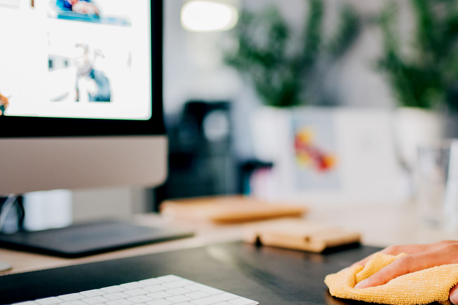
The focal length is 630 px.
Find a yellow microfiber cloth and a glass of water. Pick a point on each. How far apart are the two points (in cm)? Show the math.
Yellow microfiber cloth: at (413, 284), depth ≈ 54.8 cm
Glass of water: at (442, 181), depth ≈ 93.7 cm
Gap in the image plane ≈ 14.8 cm
Depth gap = 93.7 − 54.8 = 38.9 cm
Total distance = √(gap in the image plane² + depth gap²) = √(14.8² + 38.9²) = 41.6 cm
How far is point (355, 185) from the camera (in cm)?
130.0
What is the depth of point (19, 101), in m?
0.661
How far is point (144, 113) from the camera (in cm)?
78.2
